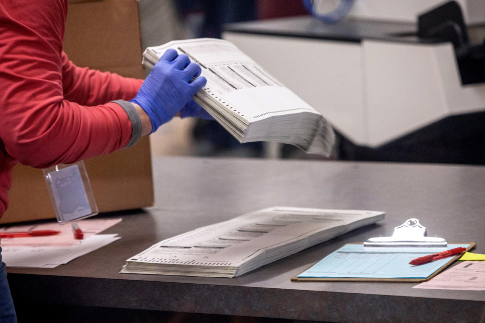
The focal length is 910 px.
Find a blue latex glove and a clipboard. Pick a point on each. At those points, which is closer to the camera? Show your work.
Blue latex glove: at (168, 87), depth ≈ 171.8 cm
Clipboard: at (384, 280), depth ≈ 151.8 cm
Compare the depths: 151.8 < 171.8
Answer: clipboard
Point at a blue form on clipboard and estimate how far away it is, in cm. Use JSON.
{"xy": [376, 262], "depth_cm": 161.2}
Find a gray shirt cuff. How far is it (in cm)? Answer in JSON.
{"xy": [133, 120], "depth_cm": 166.2}
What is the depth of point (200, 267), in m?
1.620
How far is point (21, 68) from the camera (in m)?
1.515
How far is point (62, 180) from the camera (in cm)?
194.2
